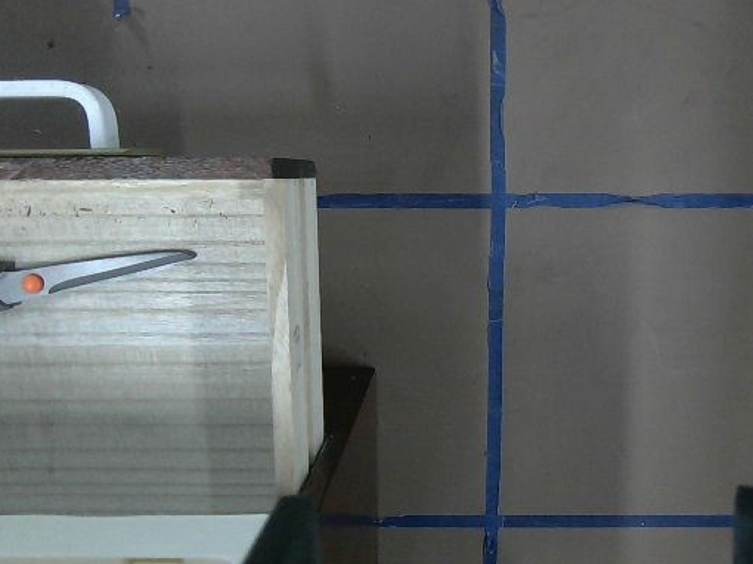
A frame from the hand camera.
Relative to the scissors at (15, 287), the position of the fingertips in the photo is lower.
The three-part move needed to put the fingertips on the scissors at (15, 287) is 24.7 centimetres to the left, 2.1 centimetres up and 19.6 centimetres forward.
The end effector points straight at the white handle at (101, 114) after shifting 21.9 centimetres to the left and 11.3 centimetres up.
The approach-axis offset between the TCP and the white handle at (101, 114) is 23.8 centimetres.
